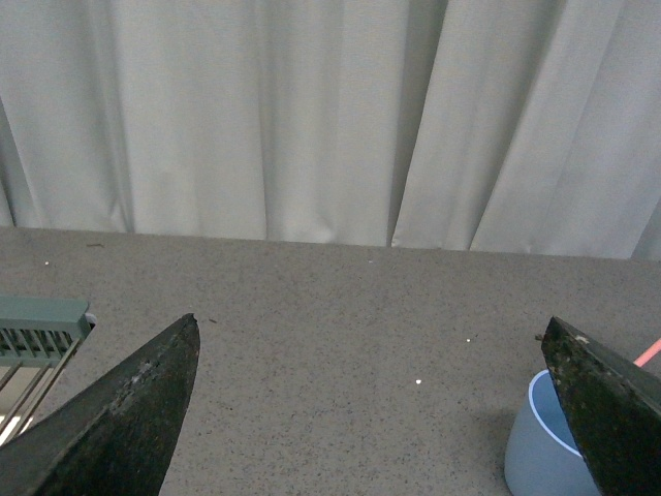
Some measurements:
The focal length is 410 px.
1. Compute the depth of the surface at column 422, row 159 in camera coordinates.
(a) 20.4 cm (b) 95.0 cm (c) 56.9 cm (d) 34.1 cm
(c) 56.9 cm
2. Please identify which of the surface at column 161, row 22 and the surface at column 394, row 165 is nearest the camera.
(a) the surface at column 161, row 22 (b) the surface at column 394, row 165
(a) the surface at column 161, row 22
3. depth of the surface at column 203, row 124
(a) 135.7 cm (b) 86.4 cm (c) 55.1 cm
(c) 55.1 cm
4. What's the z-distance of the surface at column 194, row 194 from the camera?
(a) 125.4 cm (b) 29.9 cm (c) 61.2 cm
(c) 61.2 cm
